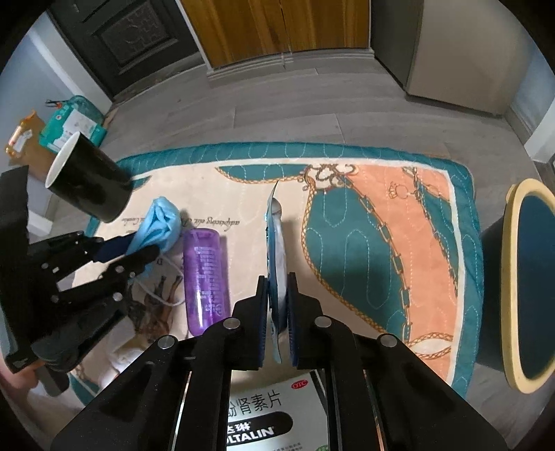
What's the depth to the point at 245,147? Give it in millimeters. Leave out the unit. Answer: 216
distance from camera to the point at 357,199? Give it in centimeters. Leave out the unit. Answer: 17.6
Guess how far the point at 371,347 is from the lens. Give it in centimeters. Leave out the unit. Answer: 6.9
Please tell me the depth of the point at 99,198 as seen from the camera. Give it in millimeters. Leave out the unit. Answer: 195
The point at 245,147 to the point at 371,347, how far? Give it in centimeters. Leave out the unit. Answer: 21.1
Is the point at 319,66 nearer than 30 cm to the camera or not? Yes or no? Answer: No
